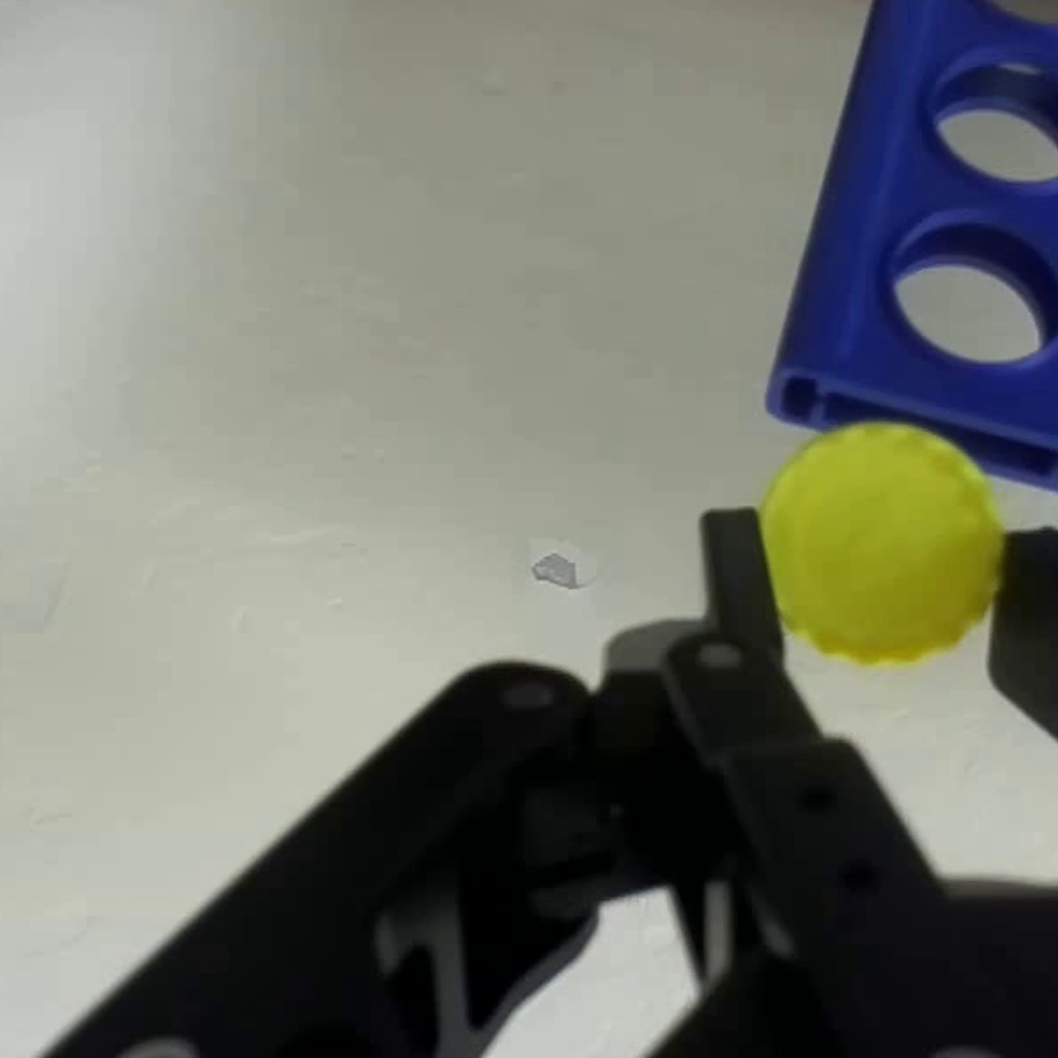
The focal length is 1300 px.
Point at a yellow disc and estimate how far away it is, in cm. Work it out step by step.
Pixel: (885, 533)
Edges: (860, 424), (908, 658)
Apparent size = sqrt((908 - 860)^2 + (658 - 424)^2) = 239 px
True size ≈ 3.0 cm
Depth = focal length * true size / apparent size = 1300 * 3.0 / 239 = 16.3 cm
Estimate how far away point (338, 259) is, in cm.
39.7
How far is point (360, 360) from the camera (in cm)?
38.3
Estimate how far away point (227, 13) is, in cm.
43.3
